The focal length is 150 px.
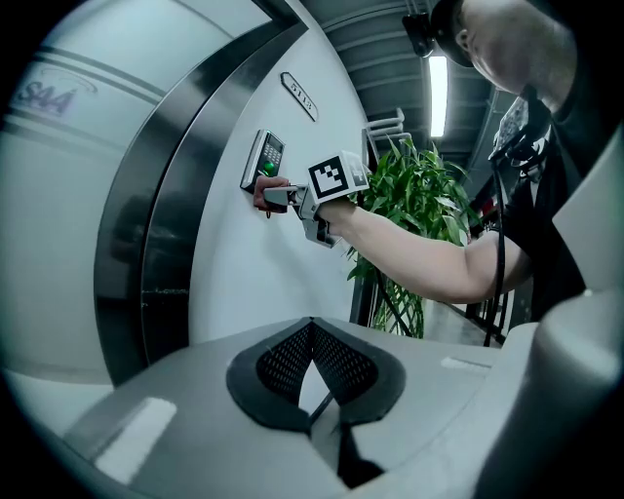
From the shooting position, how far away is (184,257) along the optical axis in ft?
0.657

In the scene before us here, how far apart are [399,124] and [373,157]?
658 mm

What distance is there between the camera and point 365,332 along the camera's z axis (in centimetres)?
8.7

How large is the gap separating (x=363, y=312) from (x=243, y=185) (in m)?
1.599

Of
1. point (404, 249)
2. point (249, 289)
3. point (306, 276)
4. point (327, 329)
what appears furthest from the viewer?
point (306, 276)

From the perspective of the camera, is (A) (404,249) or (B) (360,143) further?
(B) (360,143)

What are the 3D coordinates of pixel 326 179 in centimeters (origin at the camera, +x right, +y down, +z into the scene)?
(2.0, -10.1, 20.7)

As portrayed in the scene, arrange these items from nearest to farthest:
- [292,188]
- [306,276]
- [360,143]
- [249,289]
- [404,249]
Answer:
[404,249], [292,188], [249,289], [306,276], [360,143]

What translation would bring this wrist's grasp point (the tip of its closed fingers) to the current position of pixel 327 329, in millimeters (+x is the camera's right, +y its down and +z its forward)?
(1, 1, -21)

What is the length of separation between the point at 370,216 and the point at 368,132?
233.7 cm

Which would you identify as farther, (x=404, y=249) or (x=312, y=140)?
(x=312, y=140)

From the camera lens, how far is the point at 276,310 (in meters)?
0.413

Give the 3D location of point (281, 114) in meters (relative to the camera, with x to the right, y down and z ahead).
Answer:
(-0.108, -0.462, 0.399)

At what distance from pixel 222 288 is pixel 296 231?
291 millimetres

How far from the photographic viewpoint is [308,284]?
555 millimetres

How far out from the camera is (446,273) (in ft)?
0.609

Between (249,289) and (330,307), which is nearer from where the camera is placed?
(249,289)

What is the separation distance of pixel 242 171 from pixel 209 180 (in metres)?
0.112

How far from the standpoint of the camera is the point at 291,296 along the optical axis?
0.471m

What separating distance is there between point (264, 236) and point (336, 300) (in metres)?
0.586

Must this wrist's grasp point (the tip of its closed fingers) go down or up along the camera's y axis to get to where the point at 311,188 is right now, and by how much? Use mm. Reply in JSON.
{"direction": "up", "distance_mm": 146}

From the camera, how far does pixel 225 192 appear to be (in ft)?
0.936

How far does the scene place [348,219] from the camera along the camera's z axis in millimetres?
238

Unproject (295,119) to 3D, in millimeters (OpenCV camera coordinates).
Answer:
(-65, -498, 461)

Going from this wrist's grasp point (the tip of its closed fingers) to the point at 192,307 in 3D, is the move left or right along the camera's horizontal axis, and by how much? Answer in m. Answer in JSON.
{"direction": "left", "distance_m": 0.238}

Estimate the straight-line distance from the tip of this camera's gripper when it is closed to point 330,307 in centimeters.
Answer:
66.7

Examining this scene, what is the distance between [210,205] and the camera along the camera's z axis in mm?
259
